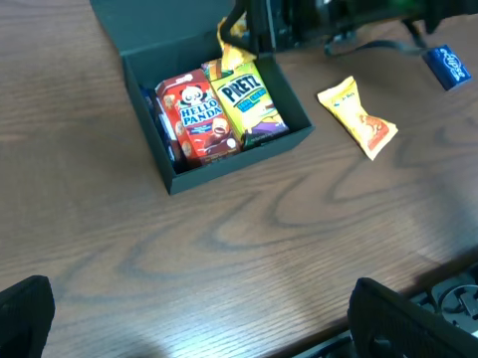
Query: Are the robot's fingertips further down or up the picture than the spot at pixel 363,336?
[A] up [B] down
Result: A
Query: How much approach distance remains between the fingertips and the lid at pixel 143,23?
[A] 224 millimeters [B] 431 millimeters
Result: B
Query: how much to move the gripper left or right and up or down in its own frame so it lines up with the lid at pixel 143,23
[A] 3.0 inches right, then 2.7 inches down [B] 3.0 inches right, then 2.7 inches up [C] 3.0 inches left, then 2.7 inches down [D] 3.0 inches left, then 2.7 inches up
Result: D
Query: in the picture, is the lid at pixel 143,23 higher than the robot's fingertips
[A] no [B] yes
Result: B
